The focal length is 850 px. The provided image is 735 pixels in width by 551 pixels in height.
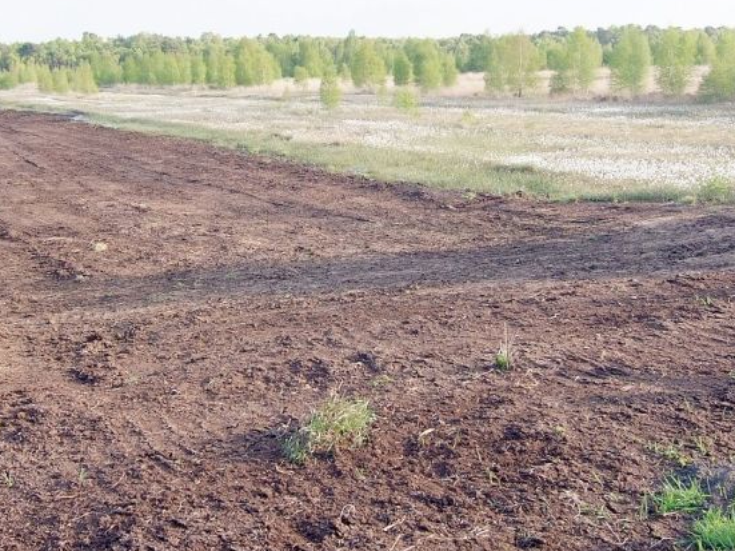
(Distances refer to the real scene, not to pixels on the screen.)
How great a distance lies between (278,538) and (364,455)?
3.62 ft

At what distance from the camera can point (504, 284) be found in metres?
10.3

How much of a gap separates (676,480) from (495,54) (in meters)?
75.8

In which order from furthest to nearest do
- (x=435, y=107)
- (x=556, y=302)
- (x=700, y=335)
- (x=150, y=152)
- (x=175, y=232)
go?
(x=435, y=107) → (x=150, y=152) → (x=175, y=232) → (x=556, y=302) → (x=700, y=335)

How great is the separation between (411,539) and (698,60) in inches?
3302

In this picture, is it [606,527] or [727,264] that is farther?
[727,264]

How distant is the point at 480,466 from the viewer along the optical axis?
5551 mm

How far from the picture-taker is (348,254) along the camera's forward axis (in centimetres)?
1258

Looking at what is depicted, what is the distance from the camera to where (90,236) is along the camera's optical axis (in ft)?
48.0

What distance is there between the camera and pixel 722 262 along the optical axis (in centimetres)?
1088

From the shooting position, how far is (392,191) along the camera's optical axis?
18741mm

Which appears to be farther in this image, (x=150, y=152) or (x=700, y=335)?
(x=150, y=152)

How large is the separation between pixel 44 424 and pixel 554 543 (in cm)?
394

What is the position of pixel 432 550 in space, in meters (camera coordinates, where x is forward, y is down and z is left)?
(4.61, 1.47, -0.35)

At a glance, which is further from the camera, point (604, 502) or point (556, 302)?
point (556, 302)

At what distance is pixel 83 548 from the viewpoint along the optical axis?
15.4ft

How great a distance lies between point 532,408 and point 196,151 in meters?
24.4

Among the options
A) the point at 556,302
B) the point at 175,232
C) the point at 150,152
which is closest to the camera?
the point at 556,302

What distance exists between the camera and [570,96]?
75648mm

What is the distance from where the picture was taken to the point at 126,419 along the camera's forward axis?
649cm

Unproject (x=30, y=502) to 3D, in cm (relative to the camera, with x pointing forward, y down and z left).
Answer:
(527, 142, 211)

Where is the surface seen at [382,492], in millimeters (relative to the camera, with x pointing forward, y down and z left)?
(5248, 1329, -86)

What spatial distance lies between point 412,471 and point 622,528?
1348mm
